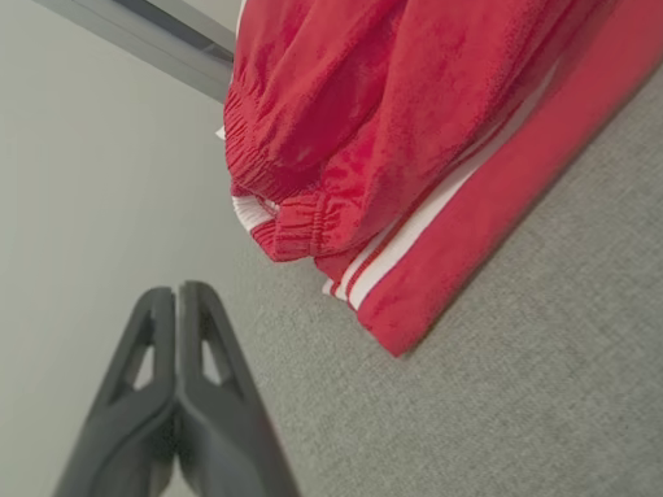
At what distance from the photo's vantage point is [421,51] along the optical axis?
0.219 metres

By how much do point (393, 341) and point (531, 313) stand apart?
45mm

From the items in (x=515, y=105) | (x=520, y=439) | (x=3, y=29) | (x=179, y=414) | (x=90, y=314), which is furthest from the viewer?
(x=90, y=314)

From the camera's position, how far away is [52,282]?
0.713 m

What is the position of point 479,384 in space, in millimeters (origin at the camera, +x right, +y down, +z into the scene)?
(42, 41, 206)

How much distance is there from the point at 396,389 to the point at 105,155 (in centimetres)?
51.7

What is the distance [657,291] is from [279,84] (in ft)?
0.453

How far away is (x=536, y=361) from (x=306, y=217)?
0.087m

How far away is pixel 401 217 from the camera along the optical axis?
9.37 inches

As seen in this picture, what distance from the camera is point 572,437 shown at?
179 mm

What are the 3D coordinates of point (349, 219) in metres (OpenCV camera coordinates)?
(0.005, -0.010, 0.231)

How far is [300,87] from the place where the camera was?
0.769ft

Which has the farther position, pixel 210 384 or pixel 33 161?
pixel 33 161

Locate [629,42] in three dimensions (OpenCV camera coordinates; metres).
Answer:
(0.084, -0.060, 0.210)

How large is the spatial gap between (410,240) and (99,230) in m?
0.545

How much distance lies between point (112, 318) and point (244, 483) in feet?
2.423

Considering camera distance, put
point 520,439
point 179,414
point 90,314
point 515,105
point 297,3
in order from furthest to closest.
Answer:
point 90,314 → point 297,3 → point 515,105 → point 520,439 → point 179,414

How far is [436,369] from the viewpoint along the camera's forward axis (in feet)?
0.722

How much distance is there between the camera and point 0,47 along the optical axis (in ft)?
1.868

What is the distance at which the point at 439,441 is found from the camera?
0.680 ft

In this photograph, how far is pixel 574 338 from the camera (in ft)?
0.624

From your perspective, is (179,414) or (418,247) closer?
(179,414)

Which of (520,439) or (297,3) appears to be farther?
(297,3)
